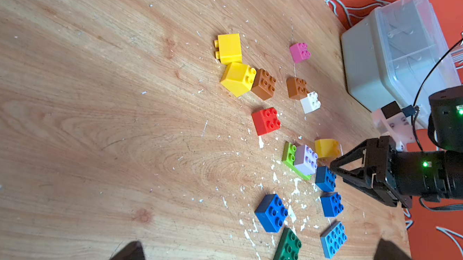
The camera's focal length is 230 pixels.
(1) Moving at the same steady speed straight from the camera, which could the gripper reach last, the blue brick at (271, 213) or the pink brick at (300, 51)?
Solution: the pink brick
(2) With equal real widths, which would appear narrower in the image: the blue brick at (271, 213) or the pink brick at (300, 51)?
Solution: the pink brick
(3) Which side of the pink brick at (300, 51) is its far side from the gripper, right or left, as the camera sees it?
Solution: right
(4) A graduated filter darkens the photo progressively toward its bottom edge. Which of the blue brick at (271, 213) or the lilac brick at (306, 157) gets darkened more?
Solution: the blue brick
